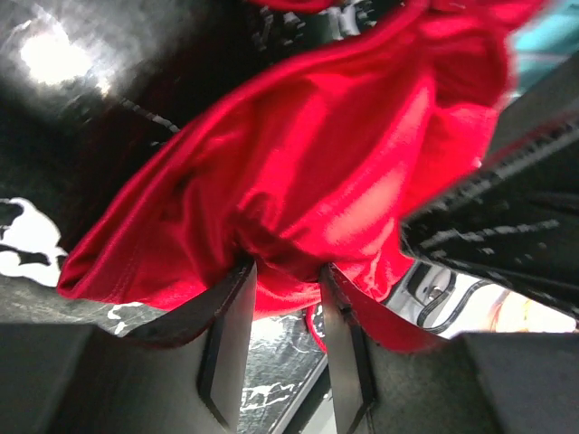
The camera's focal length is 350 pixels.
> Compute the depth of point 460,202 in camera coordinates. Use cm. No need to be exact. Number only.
9
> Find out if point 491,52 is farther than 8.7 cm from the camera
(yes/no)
Yes
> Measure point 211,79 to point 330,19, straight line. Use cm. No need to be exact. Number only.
6
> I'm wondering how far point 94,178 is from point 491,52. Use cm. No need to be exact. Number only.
14
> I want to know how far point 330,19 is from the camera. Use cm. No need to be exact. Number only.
14
